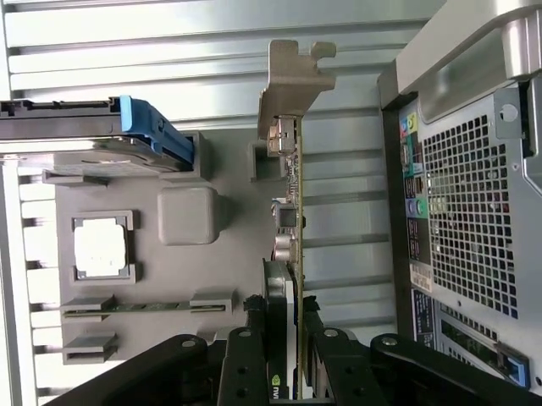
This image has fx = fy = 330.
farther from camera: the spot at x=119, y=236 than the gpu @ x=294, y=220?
Yes
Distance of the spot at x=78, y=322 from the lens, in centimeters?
30.2 centimeters
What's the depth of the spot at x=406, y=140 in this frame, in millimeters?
282 millimeters
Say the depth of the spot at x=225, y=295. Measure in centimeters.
29.4 centimeters
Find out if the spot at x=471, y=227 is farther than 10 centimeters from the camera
Yes
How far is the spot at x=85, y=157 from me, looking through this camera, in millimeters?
179 millimeters
